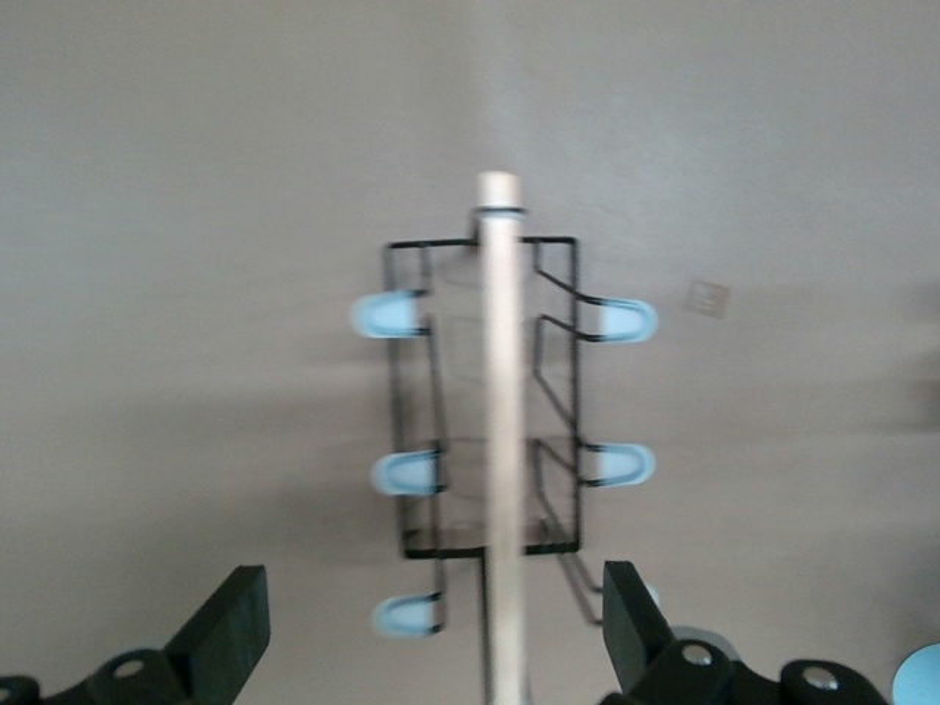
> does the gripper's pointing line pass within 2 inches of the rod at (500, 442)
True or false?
true
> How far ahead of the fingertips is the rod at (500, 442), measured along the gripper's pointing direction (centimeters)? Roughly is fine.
approximately 7 centimeters
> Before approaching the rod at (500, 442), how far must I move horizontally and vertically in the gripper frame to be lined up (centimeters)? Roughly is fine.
2 centimeters right and 2 centimeters up
